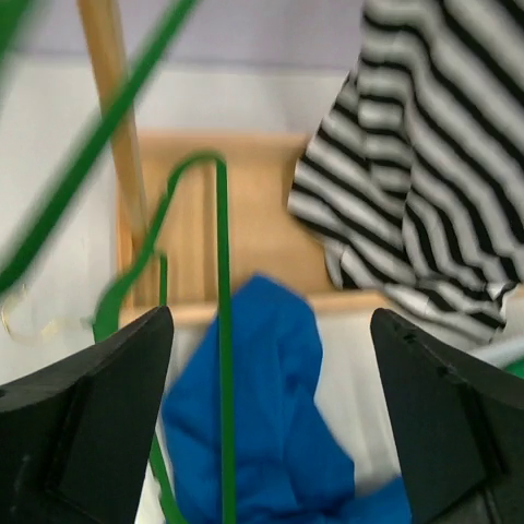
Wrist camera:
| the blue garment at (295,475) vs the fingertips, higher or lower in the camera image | lower |
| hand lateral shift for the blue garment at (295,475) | right by 1.6 cm |
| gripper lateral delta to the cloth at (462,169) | right by 18.1 cm |
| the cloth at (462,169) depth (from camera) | 42.3 cm |
